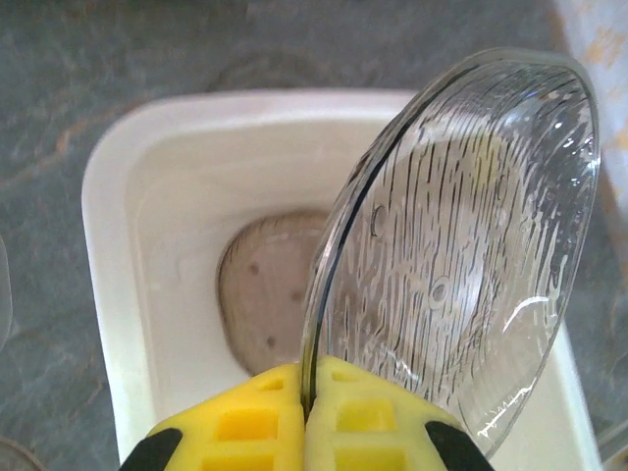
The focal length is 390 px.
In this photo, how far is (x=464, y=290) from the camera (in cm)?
16.1

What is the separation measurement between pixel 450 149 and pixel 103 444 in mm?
300

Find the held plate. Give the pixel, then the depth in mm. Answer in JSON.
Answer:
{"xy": [461, 246], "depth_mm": 155}

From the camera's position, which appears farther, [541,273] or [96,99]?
[96,99]

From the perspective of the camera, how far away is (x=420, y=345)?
0.155m

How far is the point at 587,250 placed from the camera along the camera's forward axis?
1.733 ft

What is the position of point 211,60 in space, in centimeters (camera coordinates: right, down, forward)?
(-9.0, -16.2, 35.3)

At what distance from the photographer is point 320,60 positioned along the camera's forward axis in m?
0.401

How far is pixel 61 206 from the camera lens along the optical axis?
11.29 inches

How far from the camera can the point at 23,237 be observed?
274 millimetres

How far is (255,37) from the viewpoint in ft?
1.232

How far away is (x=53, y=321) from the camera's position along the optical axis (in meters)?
0.273

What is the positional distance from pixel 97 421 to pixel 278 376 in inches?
10.35

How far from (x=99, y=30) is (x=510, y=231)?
346 millimetres

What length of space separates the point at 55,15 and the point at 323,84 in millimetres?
237

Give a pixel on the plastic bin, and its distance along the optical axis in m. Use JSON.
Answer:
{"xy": [109, 246], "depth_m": 0.135}

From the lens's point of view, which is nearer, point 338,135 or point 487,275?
point 487,275

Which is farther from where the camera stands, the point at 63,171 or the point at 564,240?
the point at 63,171

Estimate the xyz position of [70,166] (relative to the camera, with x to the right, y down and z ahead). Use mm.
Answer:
(-183, -54, 293)
